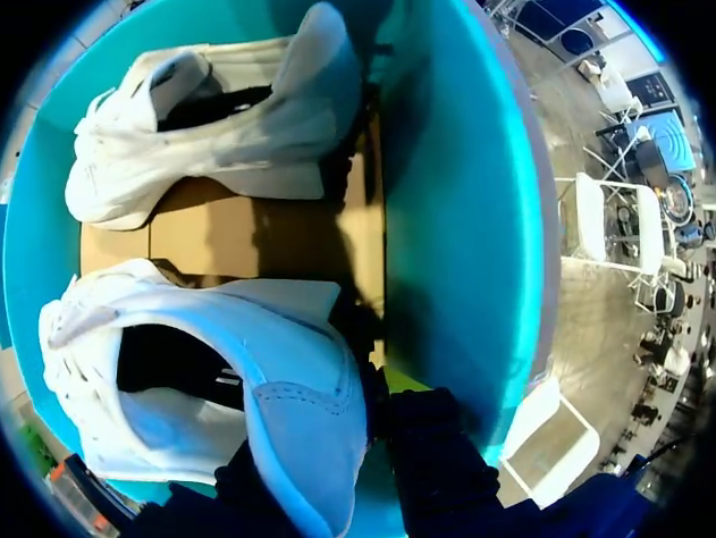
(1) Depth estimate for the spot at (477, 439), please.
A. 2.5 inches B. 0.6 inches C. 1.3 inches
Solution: A
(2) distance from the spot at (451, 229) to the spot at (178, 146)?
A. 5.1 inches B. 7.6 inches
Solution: A
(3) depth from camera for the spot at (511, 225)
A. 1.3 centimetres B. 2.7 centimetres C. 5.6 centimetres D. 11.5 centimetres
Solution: C
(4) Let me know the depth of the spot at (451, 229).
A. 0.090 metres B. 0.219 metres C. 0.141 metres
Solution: A
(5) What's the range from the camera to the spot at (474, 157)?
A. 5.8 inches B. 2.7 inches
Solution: B
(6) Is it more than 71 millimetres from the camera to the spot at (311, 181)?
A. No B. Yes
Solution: B
